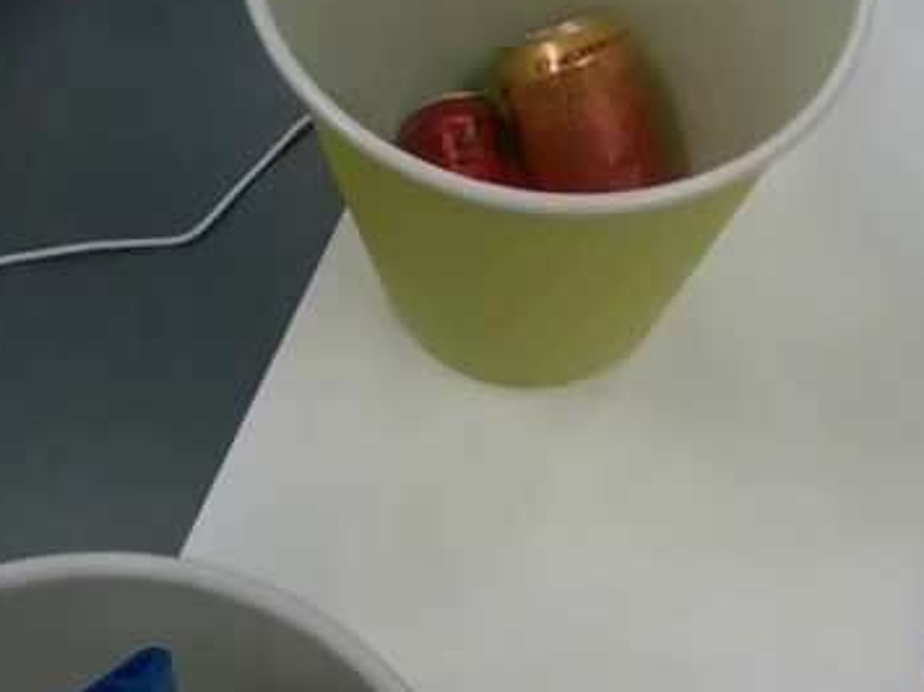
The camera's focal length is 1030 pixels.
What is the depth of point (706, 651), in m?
0.486
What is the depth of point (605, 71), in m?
0.463
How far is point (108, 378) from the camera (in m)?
1.308
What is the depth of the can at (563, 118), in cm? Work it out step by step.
True size ≈ 6.6 cm
Opposite edges: (516, 134), (649, 90)
Size in the image = √((649 − 516)² + (134 − 90)²) = 140 px
Distance = focal length × true size / size in the image = 1030 × 6.6 / 140 = 48.6 cm
